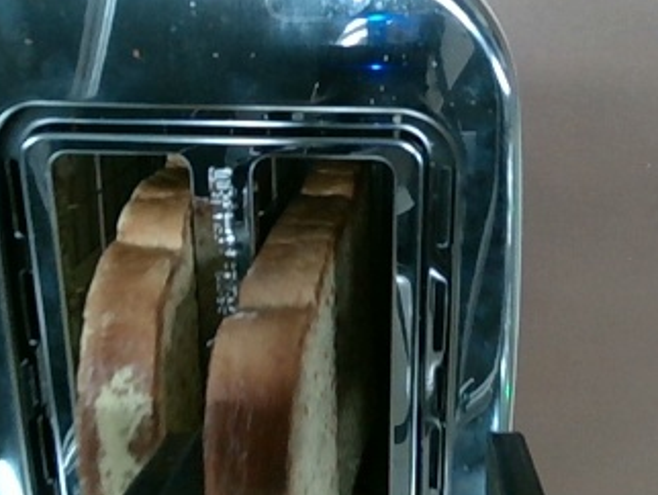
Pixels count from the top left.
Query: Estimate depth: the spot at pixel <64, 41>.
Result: 192 mm.
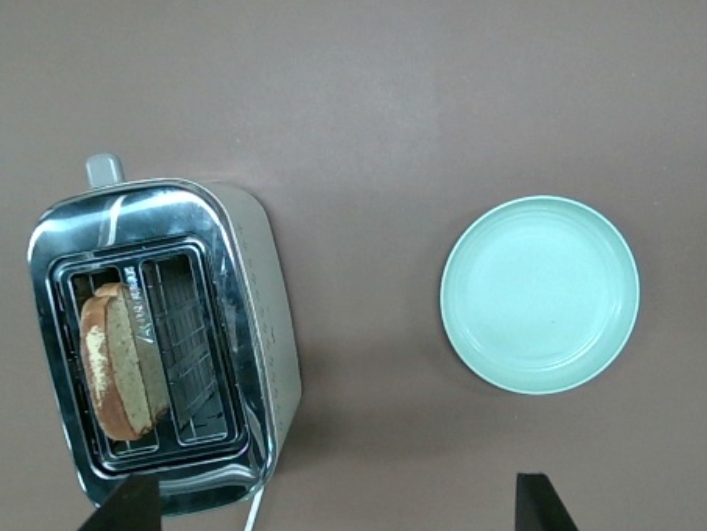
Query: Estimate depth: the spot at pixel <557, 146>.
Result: 595 mm.
